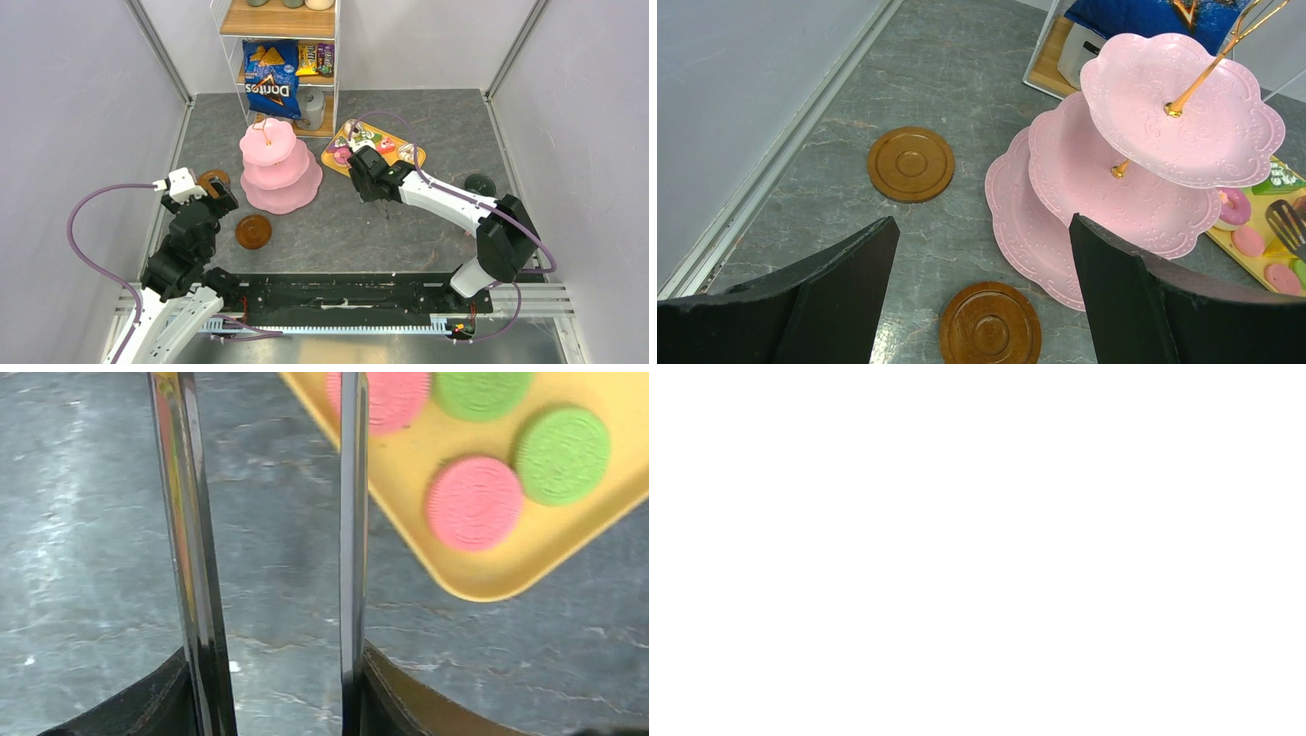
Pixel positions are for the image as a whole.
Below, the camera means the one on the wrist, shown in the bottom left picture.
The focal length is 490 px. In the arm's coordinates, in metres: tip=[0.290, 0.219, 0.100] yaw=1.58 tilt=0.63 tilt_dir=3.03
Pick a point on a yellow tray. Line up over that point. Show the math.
Yellow tray: pixel (643, 393)
Where the gripper would land: (263, 577)
Error right in the picture ≈ 0.177 m
Error up in the picture ≈ 0.083 m
Picture right, in the arm's axes = (cos(yaw), sin(yaw)) = (cos(1.58), sin(1.58)) = (-0.009, 1.000)
Picture up, in the arm's axes = (-sin(yaw), cos(yaw)) = (-1.000, -0.009)
Move = error right × picture right + error up × picture up = 0.177 × (-0.009, 1.000) + 0.083 × (-1.000, -0.009) = (-0.085, 0.176) m
New position = tip + move = (0.290, 0.219) + (-0.085, 0.176) = (0.205, 0.395) m
Distance to move = √((-0.085)² + 0.176²) = 0.195 m
Lined up already (within 0.02 m)? 0.195 ≥ 0.02, so no
